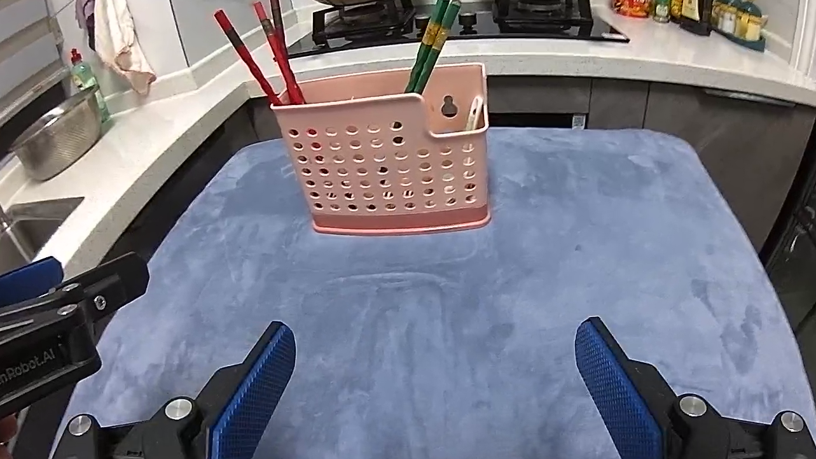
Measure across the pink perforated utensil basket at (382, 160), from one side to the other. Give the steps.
True size ≈ 16.1 cm
Opposite edges: (377, 70), (392, 233)
Size in the image = sqrt((392 - 377)^2 + (233 - 70)^2) = 164 px
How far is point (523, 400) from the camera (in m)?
0.253
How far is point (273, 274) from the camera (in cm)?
36.7
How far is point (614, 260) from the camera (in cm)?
33.9
